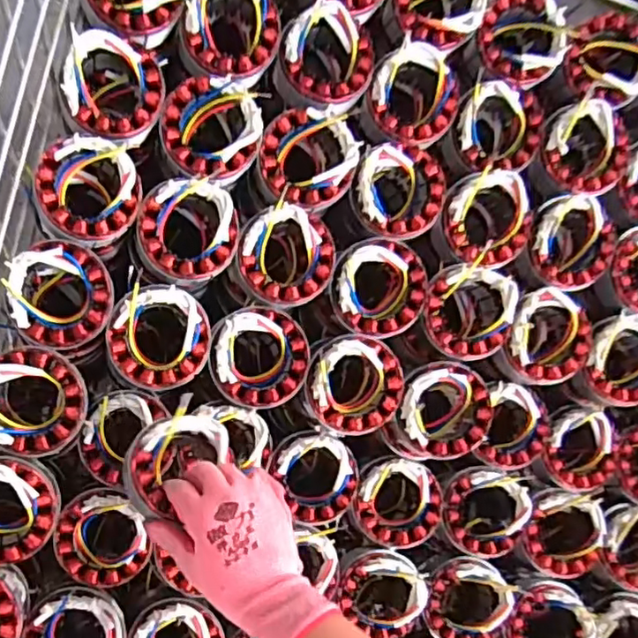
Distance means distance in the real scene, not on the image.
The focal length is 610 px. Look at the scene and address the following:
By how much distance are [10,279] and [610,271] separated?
560 mm

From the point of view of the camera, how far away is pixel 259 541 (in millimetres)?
395

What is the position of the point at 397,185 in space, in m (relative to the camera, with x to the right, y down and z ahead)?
(0.066, -0.124, 0.656)

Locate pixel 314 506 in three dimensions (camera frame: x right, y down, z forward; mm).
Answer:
(-9, 180, 563)

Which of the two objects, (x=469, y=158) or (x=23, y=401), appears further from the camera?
(x=469, y=158)

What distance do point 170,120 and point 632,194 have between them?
17.88 inches

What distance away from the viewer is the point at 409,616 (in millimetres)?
563

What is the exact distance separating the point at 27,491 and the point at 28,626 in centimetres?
13.2

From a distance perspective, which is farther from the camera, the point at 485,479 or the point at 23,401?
the point at 485,479

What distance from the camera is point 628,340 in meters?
0.697

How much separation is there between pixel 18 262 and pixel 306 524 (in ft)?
1.127

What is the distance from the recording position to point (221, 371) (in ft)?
1.674

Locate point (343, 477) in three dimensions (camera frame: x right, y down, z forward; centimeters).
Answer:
(1.8, 15.2, 57.0)

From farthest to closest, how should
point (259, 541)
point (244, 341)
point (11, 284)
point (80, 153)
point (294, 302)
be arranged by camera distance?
point (244, 341) → point (294, 302) → point (80, 153) → point (11, 284) → point (259, 541)

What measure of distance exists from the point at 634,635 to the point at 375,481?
1.120ft

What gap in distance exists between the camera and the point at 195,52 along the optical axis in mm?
552

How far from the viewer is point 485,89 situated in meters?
0.635

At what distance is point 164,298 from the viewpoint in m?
0.490

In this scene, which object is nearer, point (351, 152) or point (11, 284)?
point (11, 284)

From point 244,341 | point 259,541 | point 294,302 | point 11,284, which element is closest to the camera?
point 259,541

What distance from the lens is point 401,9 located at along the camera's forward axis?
0.630 m

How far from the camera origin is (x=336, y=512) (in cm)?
56.8

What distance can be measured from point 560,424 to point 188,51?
0.506 metres
